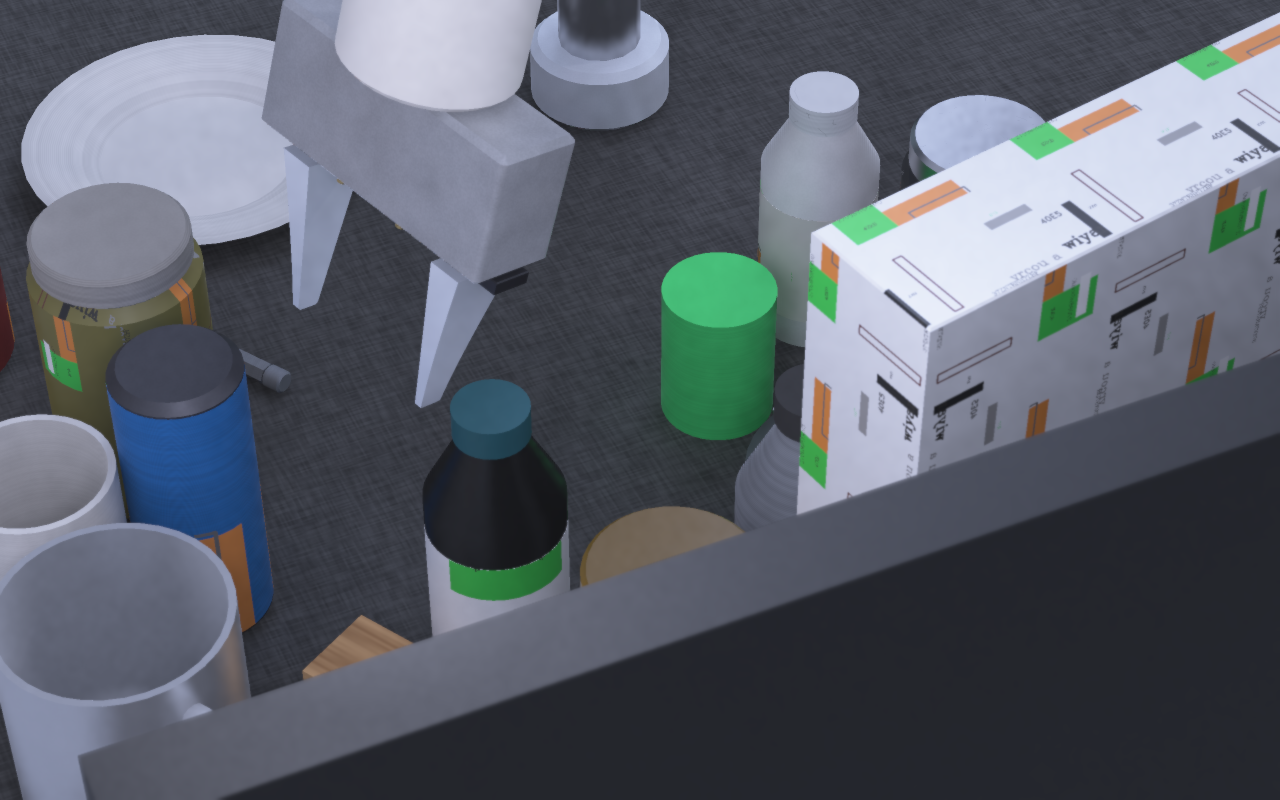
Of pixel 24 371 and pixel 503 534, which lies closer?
pixel 503 534

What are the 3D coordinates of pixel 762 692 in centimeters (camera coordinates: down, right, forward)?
(5.7, 2.4, 55.1)

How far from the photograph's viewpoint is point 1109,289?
89.6 centimetres

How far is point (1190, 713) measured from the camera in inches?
24.57

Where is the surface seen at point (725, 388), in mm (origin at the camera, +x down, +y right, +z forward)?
(-5, 37, 1226)

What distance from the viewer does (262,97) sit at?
4.661 feet

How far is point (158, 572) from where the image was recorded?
3.540ft

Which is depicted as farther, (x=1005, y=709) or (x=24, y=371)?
(x=24, y=371)

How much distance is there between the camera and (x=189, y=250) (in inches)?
44.96

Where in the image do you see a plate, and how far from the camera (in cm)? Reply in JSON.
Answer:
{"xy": [169, 132], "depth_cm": 140.3}

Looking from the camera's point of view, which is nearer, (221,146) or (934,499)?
(934,499)

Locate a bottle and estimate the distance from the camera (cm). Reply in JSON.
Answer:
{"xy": [811, 186], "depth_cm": 123.1}

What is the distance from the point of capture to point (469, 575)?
1.07 metres

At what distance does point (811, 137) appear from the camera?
1226mm

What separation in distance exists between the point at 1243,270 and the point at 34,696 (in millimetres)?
445

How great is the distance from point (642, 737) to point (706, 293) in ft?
2.24

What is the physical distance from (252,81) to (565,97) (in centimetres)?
16.1

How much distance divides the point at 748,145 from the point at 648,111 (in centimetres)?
5.3

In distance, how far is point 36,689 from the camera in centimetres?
100.6
